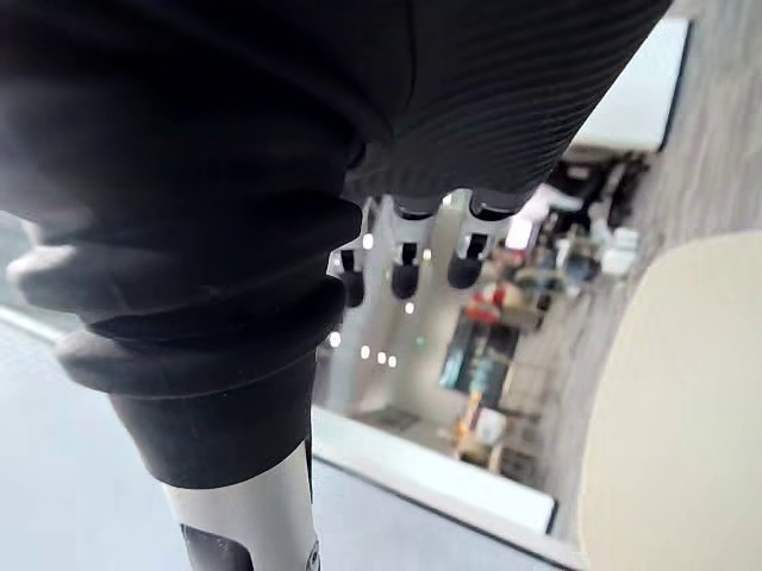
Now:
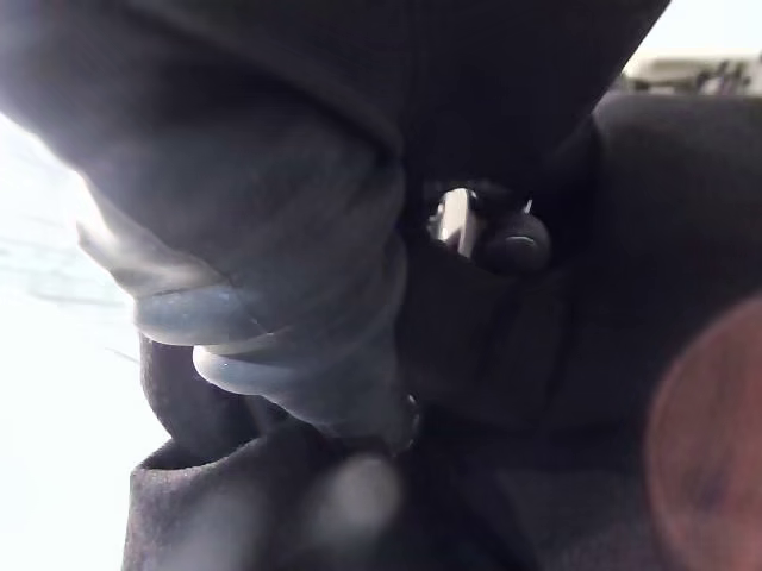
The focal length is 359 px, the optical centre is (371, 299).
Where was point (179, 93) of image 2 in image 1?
on the gripper
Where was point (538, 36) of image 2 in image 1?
on the gripper
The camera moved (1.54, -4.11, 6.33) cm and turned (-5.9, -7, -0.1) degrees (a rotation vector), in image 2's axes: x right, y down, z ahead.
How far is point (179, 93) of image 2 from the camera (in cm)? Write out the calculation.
In image 1: it moves with the camera, so can't triangulate
Depth ≈ 3.8 cm
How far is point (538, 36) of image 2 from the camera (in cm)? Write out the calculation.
In image 1: it moves with the camera, so can't triangulate
Depth ≈ 4.7 cm
